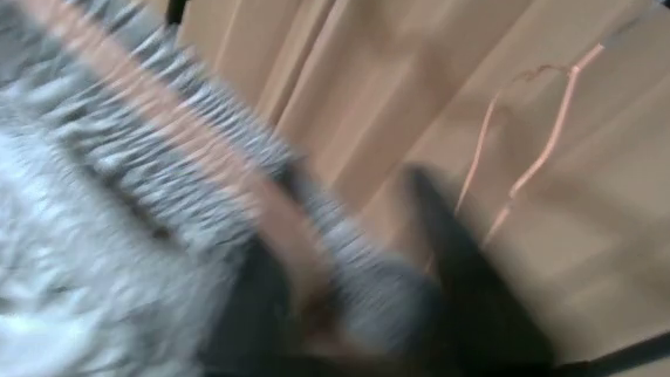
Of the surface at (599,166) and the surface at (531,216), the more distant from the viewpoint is the surface at (531,216).
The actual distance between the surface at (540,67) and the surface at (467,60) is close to nine centimetres.
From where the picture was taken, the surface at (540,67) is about forty-nine centimetres away.
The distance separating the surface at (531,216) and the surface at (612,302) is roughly eighteen centimetres.
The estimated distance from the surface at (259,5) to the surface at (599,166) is sixty centimetres.
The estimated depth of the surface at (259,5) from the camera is sixty-eight centimetres.
